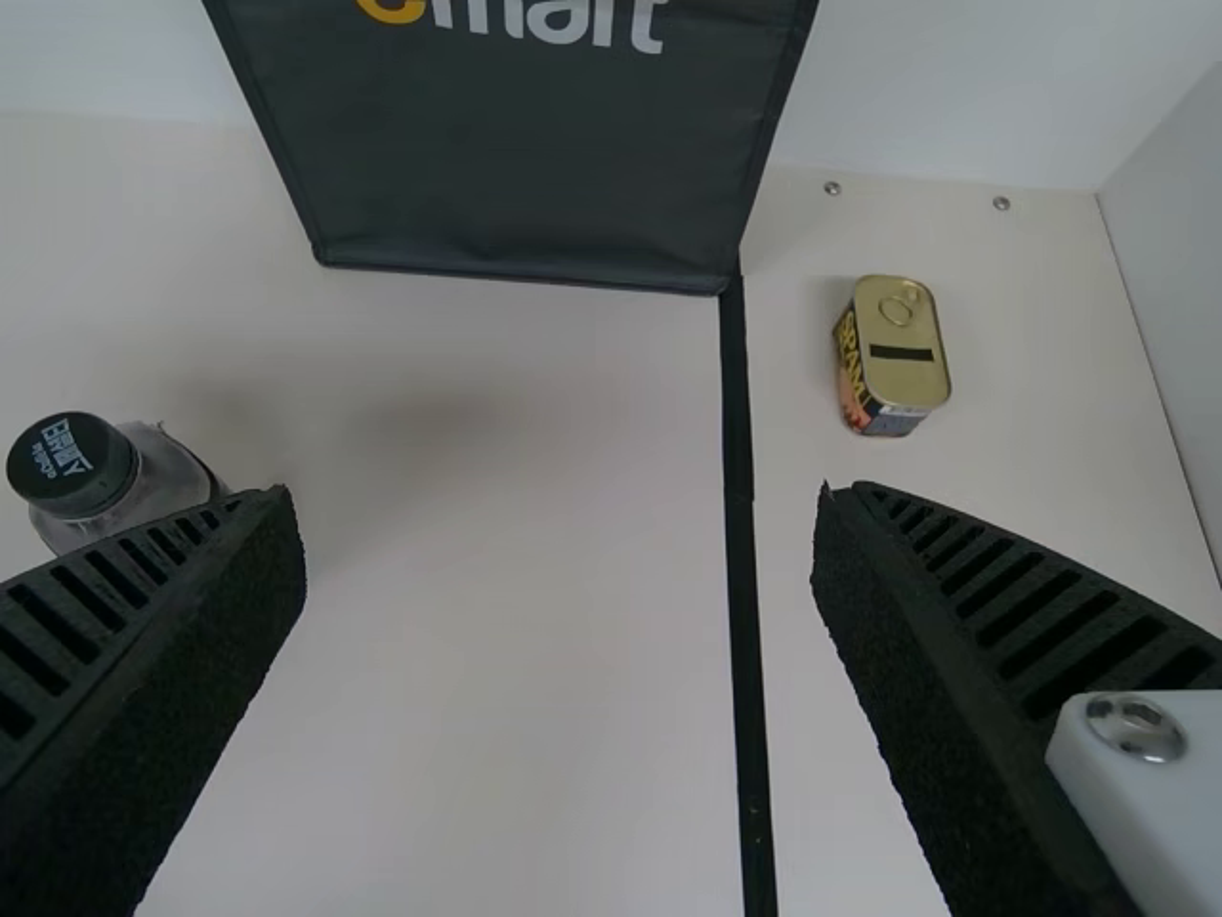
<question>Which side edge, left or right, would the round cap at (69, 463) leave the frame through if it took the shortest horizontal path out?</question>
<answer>left</answer>
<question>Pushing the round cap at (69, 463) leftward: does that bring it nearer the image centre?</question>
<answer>no</answer>
